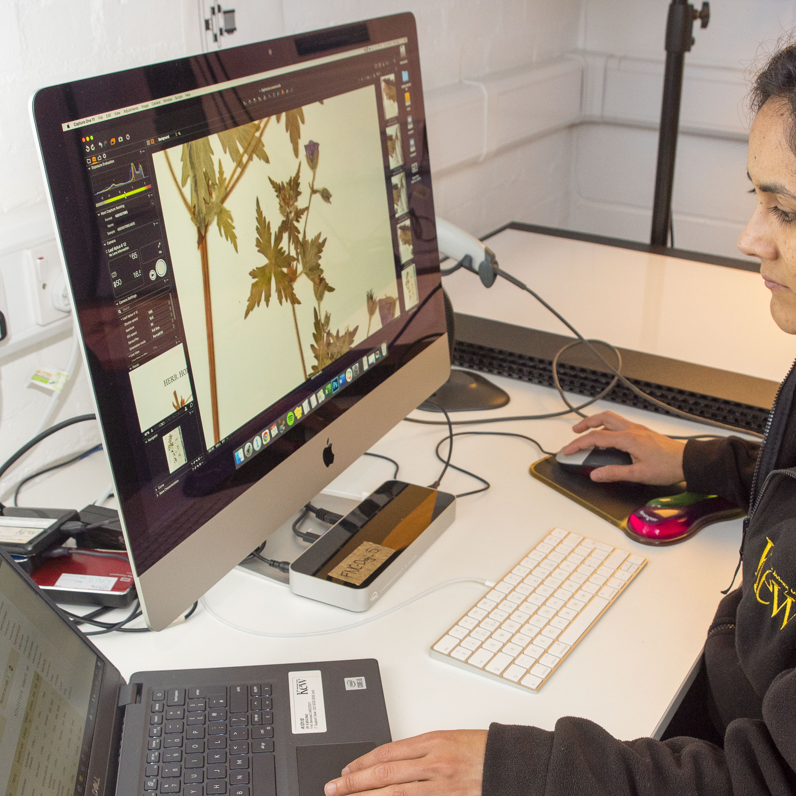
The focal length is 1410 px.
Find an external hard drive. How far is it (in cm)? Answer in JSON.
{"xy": [372, 545], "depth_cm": 142.0}
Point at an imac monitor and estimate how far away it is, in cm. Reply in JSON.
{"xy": [246, 282], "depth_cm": 125.1}
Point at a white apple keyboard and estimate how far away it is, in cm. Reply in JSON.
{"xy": [539, 609], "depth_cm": 136.3}
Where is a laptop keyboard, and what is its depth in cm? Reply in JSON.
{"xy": [210, 781], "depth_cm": 113.0}
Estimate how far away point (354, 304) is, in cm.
141.1
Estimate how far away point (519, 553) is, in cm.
146.6
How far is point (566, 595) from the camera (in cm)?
138.6
